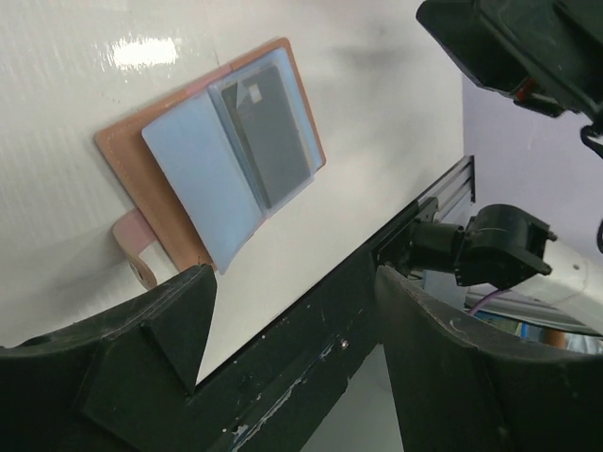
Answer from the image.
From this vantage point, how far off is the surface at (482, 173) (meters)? The camera is 0.695m from the surface at (482, 173).
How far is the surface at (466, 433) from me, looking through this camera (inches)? About 2.6in from the camera.
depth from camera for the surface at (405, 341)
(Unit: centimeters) Around 9.9cm.
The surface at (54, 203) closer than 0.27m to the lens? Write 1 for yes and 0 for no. 1
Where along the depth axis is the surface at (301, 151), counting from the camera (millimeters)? That's 282mm.
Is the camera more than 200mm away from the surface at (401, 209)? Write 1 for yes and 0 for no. 1
